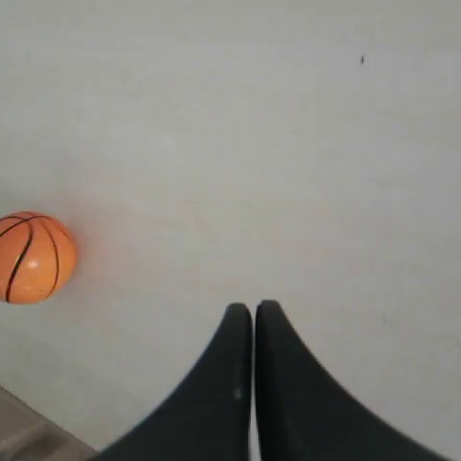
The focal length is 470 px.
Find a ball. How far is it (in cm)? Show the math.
Location: (24, 255)
Edge pixels: (25, 211), (25, 303)
Size in the image = 303 − 211 = 92 px
Real size ≈ 5.9 cm
Depth = focal length × real size / size in the image = 470 × 5.9 / 92 = 30.1 cm
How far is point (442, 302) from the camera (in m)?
0.218
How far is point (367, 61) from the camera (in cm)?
23.6
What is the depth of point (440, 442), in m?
0.217
